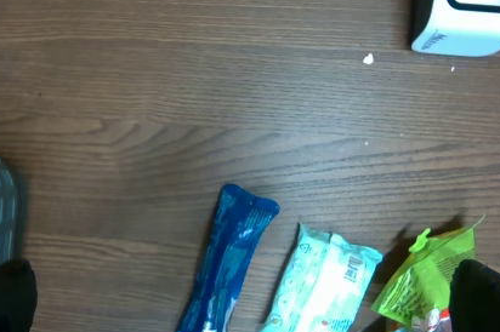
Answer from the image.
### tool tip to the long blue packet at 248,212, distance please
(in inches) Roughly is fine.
11

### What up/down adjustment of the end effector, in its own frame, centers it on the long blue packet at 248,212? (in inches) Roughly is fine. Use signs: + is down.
6

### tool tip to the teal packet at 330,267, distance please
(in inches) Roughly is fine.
12

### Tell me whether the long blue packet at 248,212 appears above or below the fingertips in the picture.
above

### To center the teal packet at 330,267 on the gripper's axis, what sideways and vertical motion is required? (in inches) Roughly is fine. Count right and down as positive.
3, 8

